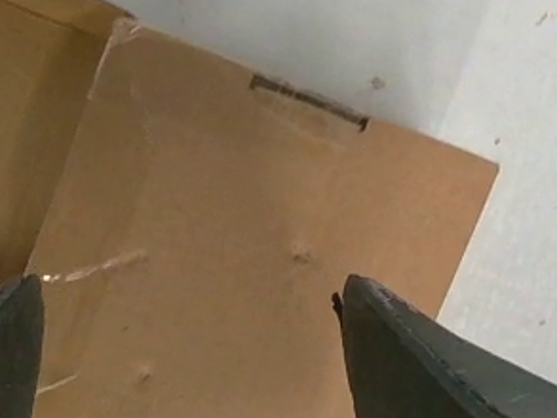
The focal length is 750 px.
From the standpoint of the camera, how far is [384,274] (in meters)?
0.187

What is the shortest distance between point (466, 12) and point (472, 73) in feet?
0.064

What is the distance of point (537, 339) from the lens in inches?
10.14

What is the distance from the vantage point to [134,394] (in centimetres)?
18.4

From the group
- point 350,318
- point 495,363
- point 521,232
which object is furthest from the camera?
point 521,232

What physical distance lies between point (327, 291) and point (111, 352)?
56mm

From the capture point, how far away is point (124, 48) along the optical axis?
0.177 metres

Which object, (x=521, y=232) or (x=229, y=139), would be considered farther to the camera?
(x=521, y=232)

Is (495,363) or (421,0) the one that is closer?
(495,363)

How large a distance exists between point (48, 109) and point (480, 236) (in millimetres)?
146

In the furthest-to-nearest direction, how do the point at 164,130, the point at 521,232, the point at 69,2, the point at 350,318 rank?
the point at 521,232 > the point at 69,2 > the point at 164,130 > the point at 350,318

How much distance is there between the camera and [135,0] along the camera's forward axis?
0.770 ft

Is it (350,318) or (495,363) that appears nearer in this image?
(495,363)

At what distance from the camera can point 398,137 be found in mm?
185

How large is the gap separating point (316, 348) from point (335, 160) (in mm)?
47

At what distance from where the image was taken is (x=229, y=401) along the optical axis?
0.187 metres

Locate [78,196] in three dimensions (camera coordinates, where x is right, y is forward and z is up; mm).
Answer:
(-49, 179, 3)

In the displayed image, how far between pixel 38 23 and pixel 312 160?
106 millimetres

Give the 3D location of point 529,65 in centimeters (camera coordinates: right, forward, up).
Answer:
(8.0, 24.9, 4.6)

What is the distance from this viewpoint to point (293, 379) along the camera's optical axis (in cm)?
18.8

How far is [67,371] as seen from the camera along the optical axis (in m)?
0.182

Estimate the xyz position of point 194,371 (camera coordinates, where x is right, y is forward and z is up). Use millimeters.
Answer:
(-21, 185, -41)
